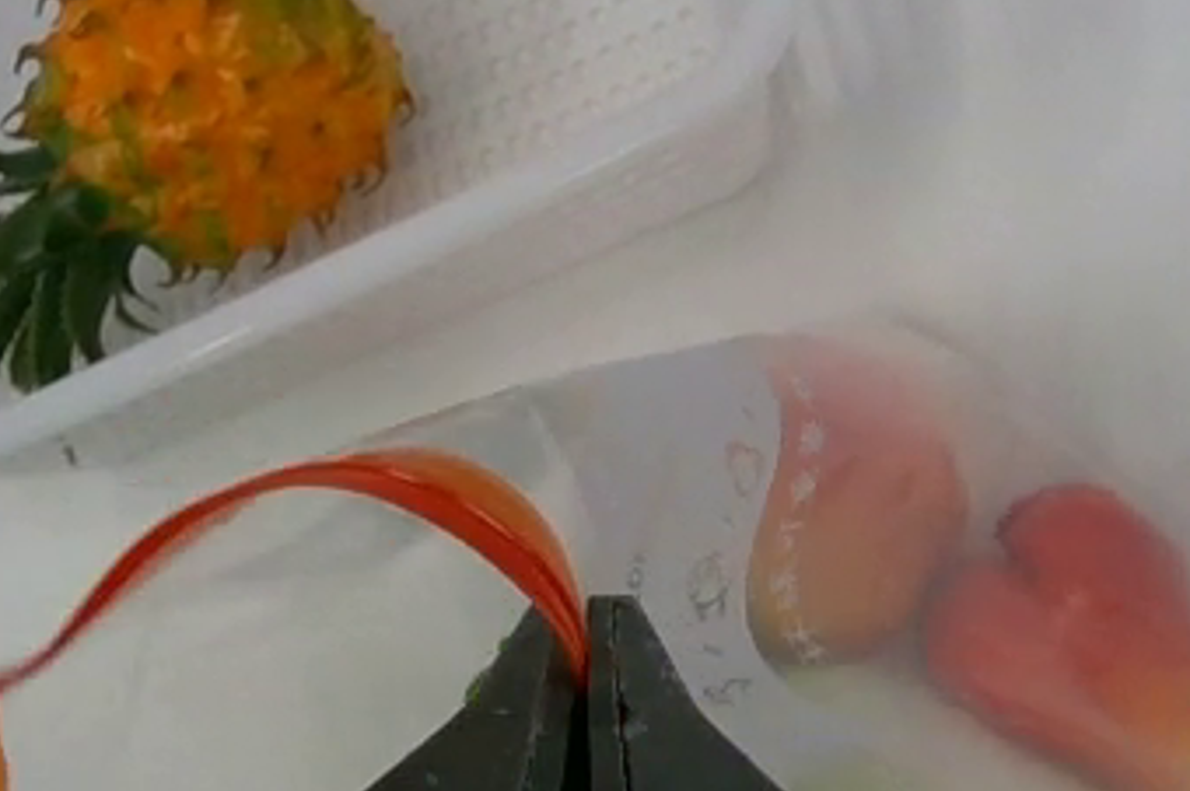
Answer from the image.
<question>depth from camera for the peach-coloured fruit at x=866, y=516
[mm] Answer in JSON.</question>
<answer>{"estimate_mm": 354}</answer>
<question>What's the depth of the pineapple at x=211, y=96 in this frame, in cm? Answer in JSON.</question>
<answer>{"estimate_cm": 38.6}</answer>
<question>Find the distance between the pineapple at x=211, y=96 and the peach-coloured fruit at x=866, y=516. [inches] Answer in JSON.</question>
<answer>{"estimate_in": 8.5}</answer>
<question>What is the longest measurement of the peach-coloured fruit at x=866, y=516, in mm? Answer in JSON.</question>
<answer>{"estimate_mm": 83}</answer>
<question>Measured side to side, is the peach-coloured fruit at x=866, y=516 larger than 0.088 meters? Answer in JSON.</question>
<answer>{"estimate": false}</answer>
